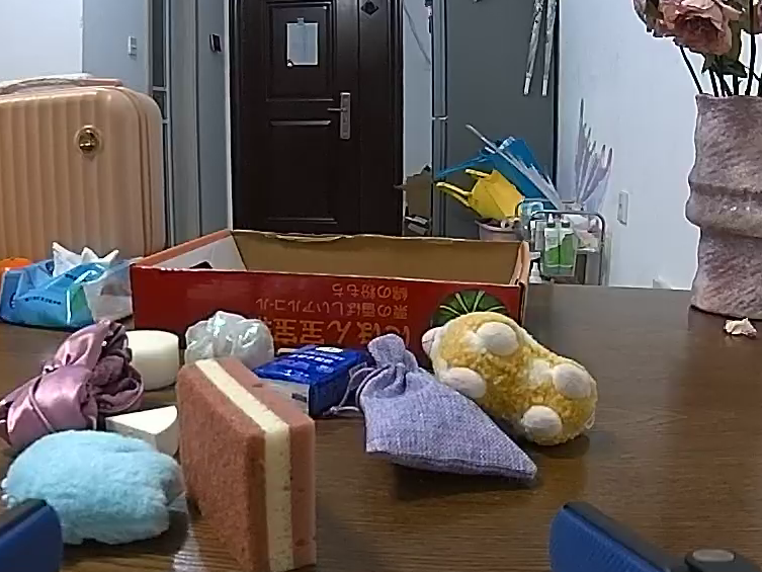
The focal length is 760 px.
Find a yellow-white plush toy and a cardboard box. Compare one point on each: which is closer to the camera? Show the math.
Yellow-white plush toy: at (484, 355), depth ≈ 42.7 cm
Cardboard box: at (315, 287), depth ≈ 59.1 cm
Depths: 42.7 < 59.1
Closer: yellow-white plush toy
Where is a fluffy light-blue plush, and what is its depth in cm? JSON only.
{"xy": [112, 487], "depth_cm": 33.1}
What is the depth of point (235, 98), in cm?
500.3
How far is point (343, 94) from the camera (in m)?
4.886
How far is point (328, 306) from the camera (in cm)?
59.3
